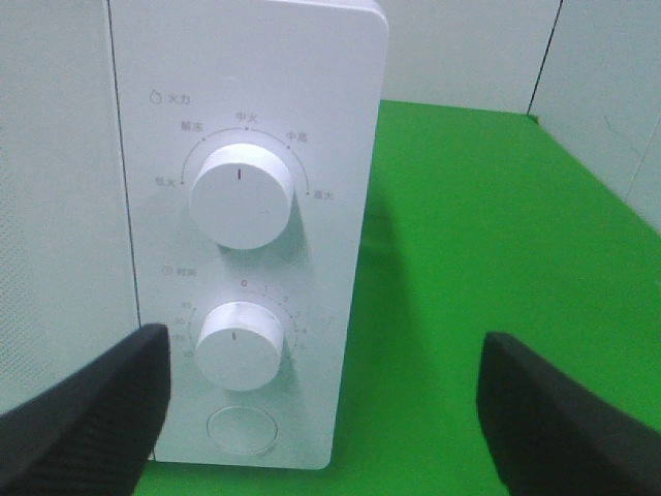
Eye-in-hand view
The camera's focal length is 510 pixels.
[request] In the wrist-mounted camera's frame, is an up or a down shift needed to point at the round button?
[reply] Down
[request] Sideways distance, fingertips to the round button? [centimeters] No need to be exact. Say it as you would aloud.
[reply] Left by four centimetres
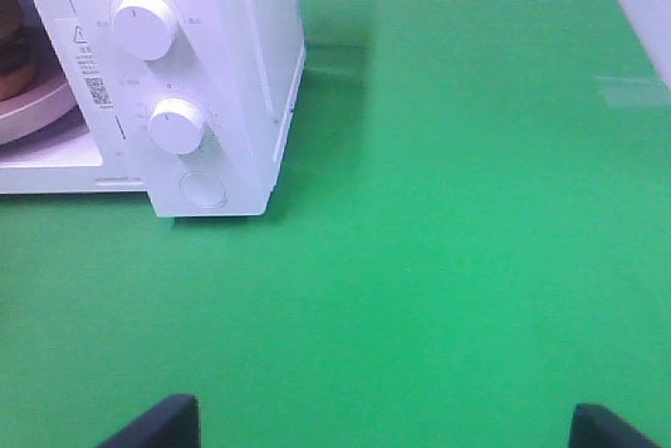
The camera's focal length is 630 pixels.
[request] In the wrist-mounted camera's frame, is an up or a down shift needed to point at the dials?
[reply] Up
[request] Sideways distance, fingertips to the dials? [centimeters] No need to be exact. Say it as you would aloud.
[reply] Left by fourteen centimetres
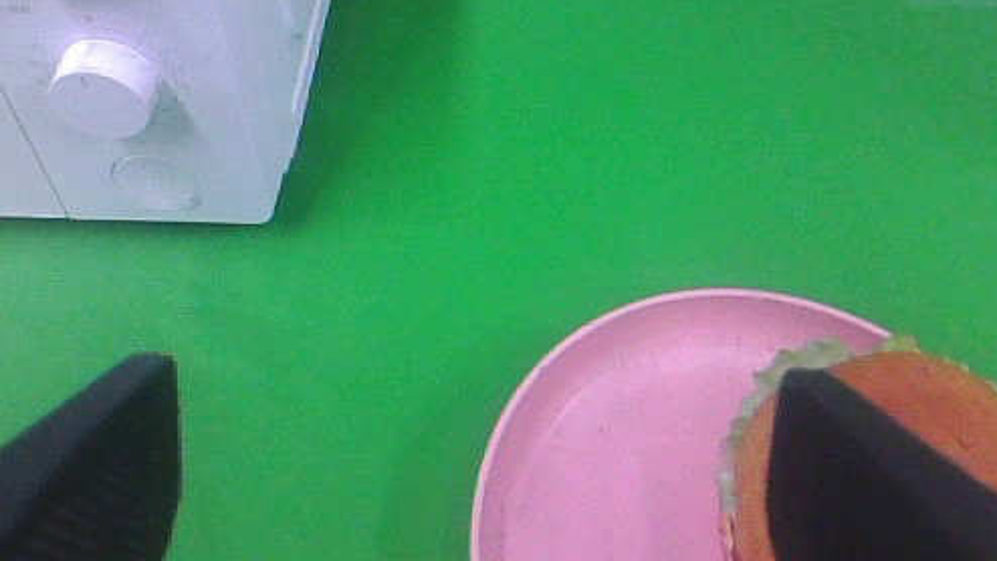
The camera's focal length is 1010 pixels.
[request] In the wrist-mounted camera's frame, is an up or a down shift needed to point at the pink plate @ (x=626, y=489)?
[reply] Down
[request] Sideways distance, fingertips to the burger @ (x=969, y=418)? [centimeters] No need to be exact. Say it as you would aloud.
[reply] Right by fourteen centimetres
